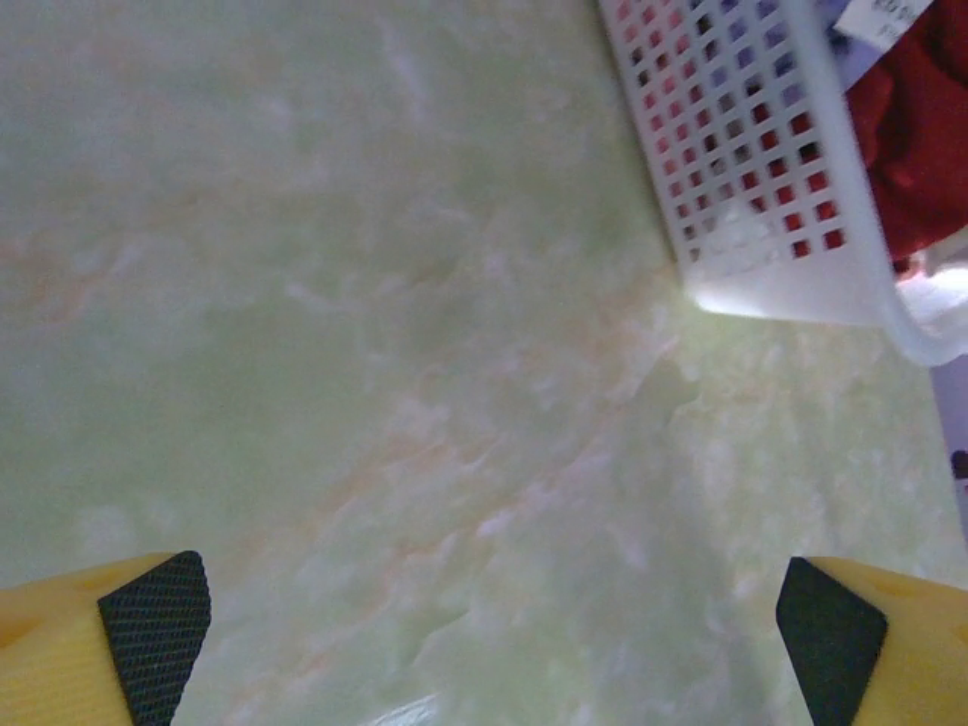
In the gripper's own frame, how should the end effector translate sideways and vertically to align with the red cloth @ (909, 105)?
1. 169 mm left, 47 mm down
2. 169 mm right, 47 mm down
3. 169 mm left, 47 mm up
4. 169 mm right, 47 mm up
4.
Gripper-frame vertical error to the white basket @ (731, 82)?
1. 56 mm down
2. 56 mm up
2.
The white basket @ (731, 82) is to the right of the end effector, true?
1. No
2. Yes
2.
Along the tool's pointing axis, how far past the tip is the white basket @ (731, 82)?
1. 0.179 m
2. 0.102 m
1.
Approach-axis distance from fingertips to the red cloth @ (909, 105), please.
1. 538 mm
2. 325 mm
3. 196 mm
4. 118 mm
3.
